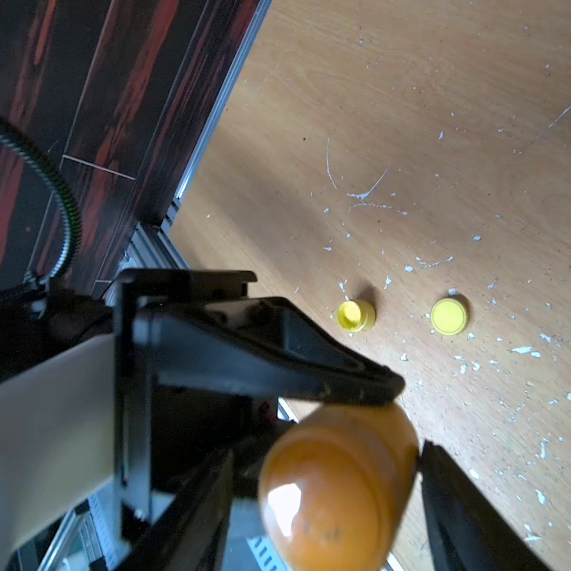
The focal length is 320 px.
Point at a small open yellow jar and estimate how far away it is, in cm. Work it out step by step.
Location: (356, 315)
Edges: (336, 319), (376, 312)
Size in pixels = √((376 - 336)² + (319 - 312)²) = 41 px
Actual size ≈ 4.4 cm
Depth = focal length · actual size / size in pixels = 320 · 4.4 / 41 = 34.3 cm
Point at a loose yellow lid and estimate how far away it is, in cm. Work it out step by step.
Location: (448, 317)
Edges: (449, 298), (449, 335)
Size in pixels = 335 - 298 = 37 px
Actual size ≈ 3.3 cm
Depth = focal length · actual size / size in pixels = 320 · 3.3 / 37 = 28.5 cm
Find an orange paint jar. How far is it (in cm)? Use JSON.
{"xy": [337, 489], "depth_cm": 7.1}
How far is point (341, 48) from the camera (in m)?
0.403
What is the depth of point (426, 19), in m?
0.343
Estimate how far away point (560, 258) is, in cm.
26.3
